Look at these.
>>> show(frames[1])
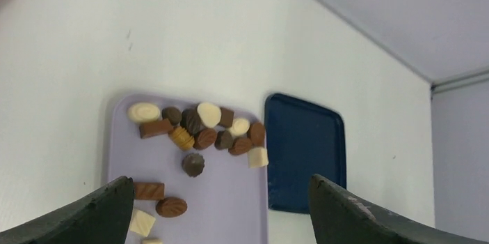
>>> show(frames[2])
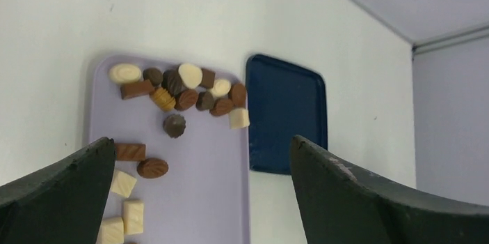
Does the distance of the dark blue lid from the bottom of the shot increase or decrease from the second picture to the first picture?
decrease
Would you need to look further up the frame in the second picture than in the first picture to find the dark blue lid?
yes
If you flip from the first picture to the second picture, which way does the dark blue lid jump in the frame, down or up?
up
